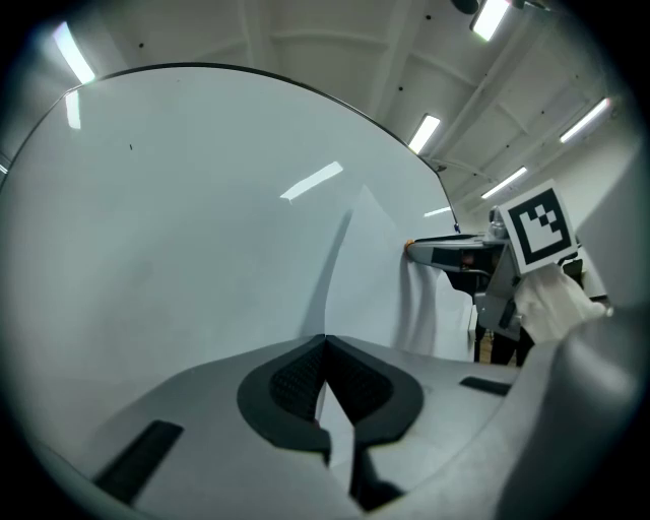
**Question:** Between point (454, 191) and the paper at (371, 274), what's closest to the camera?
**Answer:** The paper at (371, 274).

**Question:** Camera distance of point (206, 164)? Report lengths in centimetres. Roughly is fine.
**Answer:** Approx. 11 centimetres.

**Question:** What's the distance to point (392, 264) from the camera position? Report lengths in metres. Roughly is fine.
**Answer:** Approx. 0.17 metres.

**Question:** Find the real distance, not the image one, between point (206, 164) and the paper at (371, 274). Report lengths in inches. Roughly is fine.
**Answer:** Approx. 8 inches.

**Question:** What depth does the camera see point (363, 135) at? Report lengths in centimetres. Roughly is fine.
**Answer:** Approx. 26 centimetres.

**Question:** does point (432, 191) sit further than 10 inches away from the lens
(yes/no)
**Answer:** Yes.

